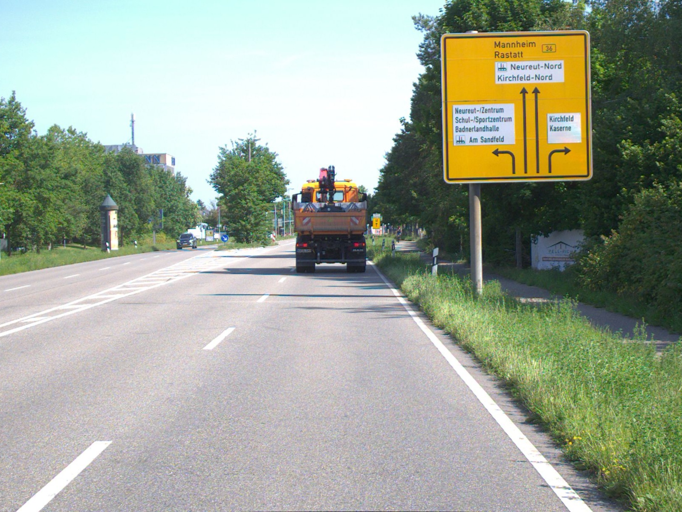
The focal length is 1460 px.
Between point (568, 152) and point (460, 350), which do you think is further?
point (568, 152)

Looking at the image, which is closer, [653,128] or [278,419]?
[278,419]

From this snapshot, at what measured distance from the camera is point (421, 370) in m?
15.5

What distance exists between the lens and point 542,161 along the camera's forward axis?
104 feet

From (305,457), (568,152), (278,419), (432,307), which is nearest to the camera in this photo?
(305,457)

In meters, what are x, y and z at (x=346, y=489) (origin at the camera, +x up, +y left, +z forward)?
(-1.34, -0.03, 8.47)

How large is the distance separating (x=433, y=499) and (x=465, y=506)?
0.86ft

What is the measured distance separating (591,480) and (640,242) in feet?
71.7

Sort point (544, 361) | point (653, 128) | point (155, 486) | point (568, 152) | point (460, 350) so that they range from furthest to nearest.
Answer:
point (653, 128)
point (568, 152)
point (460, 350)
point (544, 361)
point (155, 486)

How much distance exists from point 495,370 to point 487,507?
7488 millimetres

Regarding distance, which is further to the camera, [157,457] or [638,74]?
[638,74]

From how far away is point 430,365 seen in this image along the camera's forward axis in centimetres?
1604

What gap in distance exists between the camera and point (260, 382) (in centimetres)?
1434

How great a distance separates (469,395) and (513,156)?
19.1 metres

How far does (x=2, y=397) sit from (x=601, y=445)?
6.12m

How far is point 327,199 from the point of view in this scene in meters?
53.8

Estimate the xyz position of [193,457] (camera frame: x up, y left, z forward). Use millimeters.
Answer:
(-1306, 965, 9558)

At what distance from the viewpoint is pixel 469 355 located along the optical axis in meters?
17.3

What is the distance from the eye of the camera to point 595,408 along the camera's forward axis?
395 inches

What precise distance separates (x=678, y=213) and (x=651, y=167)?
11.2 ft

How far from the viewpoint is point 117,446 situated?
33.0 ft

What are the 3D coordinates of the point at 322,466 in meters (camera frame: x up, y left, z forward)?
(-1.32, 0.12, 9.23)

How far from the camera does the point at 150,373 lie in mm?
15136
